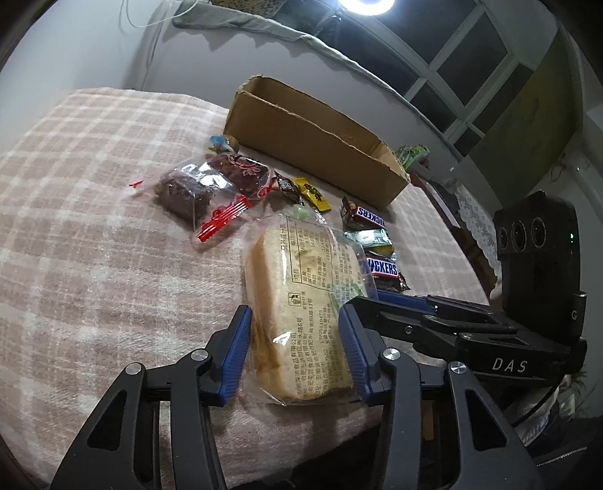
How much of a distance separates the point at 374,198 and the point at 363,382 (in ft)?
0.92

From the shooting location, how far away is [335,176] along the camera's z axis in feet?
0.94

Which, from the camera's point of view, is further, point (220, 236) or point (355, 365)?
point (220, 236)

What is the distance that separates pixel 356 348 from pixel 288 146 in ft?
0.78

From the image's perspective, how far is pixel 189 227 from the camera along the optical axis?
153 millimetres

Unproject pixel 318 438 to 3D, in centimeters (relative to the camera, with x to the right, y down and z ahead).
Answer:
(1.3, 11.4, 10.6)

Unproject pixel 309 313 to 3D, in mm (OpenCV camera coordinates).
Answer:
(6, 33, 117)

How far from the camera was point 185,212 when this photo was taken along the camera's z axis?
0.15m

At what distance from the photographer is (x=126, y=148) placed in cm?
16.5

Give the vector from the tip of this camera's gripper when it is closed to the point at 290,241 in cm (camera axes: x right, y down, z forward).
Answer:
(-0.4, -4.0, 0.8)

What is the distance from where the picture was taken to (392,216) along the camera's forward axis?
34.4 centimetres

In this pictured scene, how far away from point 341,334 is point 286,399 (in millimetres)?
43

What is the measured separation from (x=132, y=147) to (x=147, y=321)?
0.17 meters

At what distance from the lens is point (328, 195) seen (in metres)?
0.28

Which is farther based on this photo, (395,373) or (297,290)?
(297,290)

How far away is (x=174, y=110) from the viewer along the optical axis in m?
0.24

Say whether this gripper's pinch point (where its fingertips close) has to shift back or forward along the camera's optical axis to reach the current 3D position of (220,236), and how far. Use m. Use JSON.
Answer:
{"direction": "forward", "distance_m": 0.032}

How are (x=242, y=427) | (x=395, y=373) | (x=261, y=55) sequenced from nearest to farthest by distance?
1. (x=395, y=373)
2. (x=242, y=427)
3. (x=261, y=55)

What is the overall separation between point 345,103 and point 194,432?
92.6 cm

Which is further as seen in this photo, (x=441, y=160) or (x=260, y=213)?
(x=441, y=160)

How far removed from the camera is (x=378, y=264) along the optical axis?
0.20 metres

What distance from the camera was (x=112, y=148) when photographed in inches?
6.13

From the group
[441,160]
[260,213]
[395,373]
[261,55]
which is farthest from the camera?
[441,160]

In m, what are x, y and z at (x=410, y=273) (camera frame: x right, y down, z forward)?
(0.143, 0.029, 0.266)

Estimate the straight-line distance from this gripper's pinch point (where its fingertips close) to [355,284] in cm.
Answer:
4.2

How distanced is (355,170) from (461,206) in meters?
1.24

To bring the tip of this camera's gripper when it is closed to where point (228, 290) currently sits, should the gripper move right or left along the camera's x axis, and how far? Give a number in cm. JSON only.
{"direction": "left", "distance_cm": 4.4}
